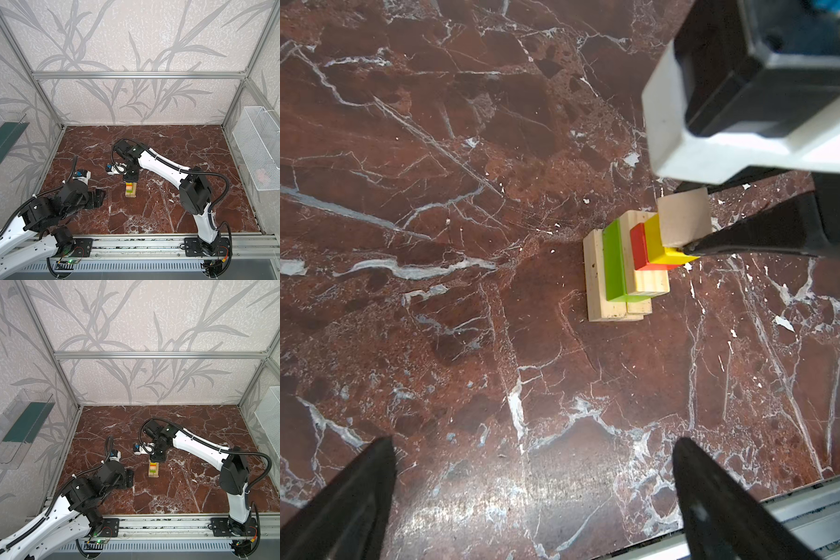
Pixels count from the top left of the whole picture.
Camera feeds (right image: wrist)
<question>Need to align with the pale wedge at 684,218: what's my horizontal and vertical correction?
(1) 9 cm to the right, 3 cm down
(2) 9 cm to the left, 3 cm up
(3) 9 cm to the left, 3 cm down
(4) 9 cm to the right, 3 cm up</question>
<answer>4</answer>
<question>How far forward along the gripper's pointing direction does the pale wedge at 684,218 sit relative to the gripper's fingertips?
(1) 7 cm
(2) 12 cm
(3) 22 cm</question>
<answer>2</answer>
